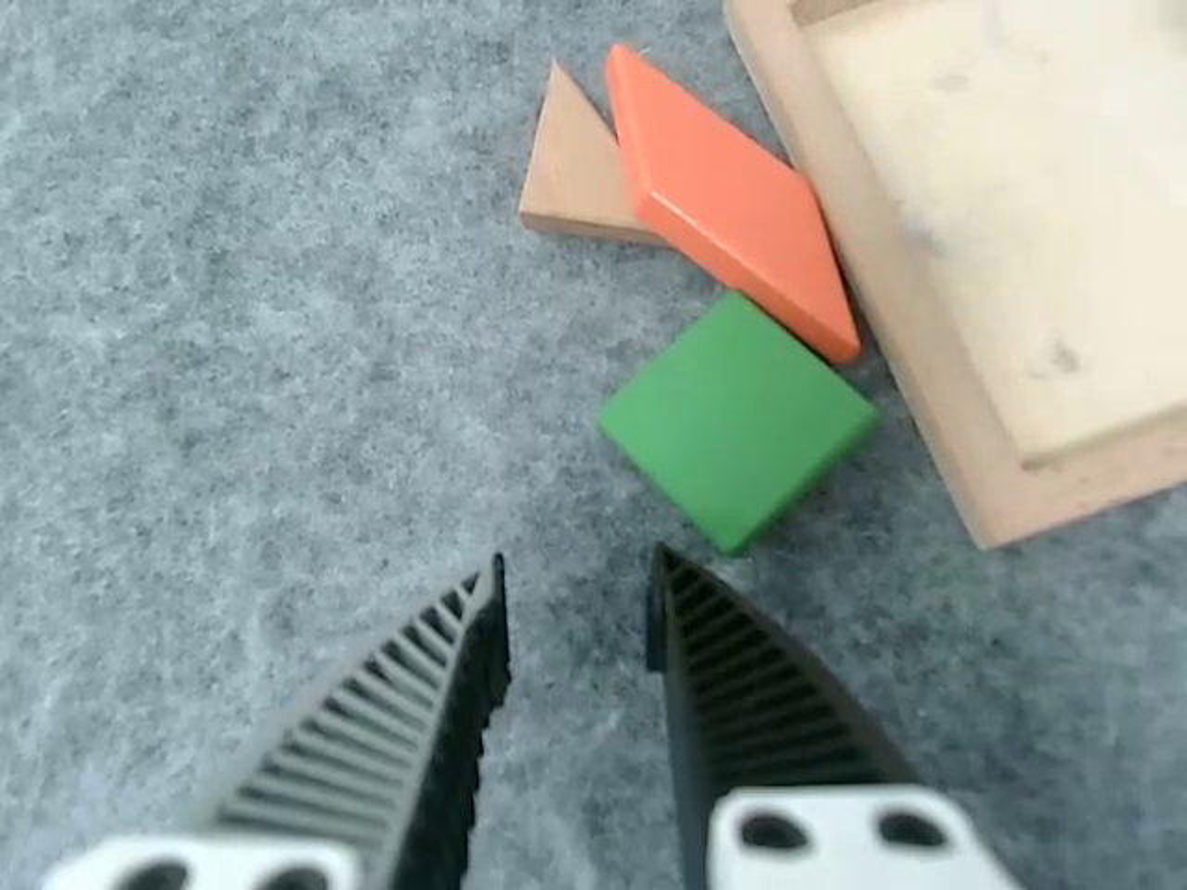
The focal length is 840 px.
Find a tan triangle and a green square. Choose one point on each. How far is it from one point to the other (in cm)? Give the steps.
Tan triangle: pixel (575, 186), depth ≈ 15.4 cm
Green square: pixel (735, 418), depth ≈ 13.5 cm
Gap across the image ≈ 5.0 cm
Depth gap = 15.4 - 13.5 = 1.9 cm
Straight-line distance = sqrt(gap across the image^2 + depth gap^2) = sqrt(5.0^2 + 1.9^2) = 5.3 cm
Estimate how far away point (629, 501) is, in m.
0.151
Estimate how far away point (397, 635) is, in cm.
10.5
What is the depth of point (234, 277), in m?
0.169
